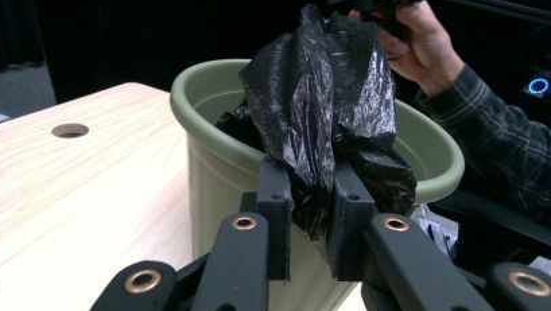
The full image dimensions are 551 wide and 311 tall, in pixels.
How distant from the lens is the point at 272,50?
0.457 feet

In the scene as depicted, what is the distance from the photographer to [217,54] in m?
1.47

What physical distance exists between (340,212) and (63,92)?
1818 millimetres

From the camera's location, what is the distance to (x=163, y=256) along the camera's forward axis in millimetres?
312

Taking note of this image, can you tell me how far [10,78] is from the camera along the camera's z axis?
1.95m

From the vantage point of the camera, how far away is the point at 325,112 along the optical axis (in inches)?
3.90

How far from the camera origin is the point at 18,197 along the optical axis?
33.7 cm

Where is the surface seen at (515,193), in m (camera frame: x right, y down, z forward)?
(0.334, 0.053, 0.403)

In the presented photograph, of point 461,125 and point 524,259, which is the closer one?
point 461,125

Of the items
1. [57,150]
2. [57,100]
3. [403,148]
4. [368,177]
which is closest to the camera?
[368,177]

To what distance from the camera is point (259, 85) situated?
0.12 meters

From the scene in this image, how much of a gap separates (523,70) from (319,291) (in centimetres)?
137.7

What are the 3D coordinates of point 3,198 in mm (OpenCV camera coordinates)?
(-309, 49, 330)

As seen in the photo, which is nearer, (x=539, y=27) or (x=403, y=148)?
(x=403, y=148)

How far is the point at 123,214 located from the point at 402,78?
1239 mm

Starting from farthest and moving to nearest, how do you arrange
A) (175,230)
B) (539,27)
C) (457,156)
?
(539,27)
(175,230)
(457,156)

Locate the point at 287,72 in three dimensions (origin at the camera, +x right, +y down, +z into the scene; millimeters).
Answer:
(5, -35, 123)

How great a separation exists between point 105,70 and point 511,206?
1.79 metres

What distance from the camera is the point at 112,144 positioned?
462 millimetres

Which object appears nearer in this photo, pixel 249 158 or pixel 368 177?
pixel 368 177

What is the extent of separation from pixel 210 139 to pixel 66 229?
0.867ft

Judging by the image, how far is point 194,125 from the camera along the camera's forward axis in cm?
16.2

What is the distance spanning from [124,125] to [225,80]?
0.33 metres
